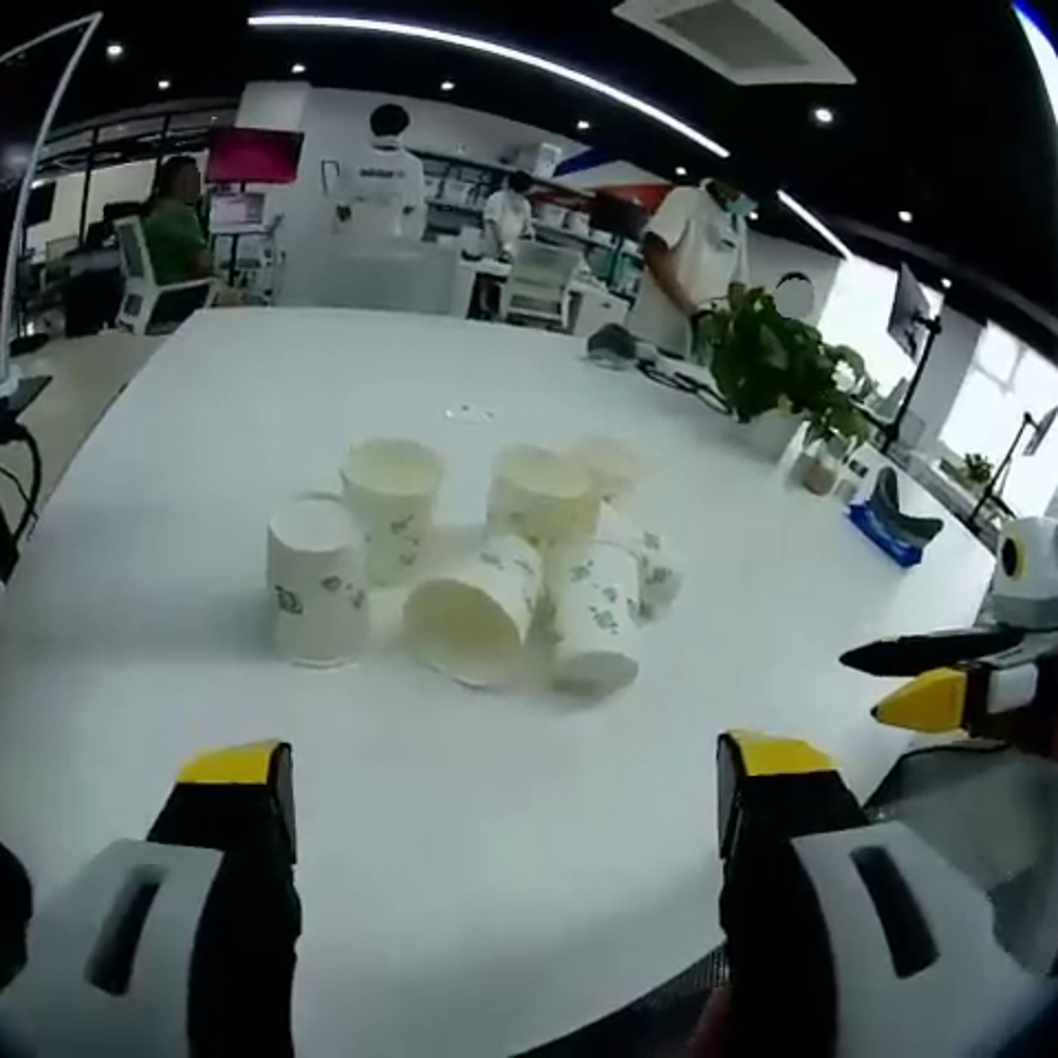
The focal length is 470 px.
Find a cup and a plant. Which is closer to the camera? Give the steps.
Cup: at (472, 616), depth ~ 25.6 cm
Plant: at (770, 362), depth ~ 66.6 cm
Comparison: 25.6 < 66.6
Closer: cup
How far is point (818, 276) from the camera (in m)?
4.33
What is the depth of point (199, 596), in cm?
26.8
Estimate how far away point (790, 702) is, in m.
0.31
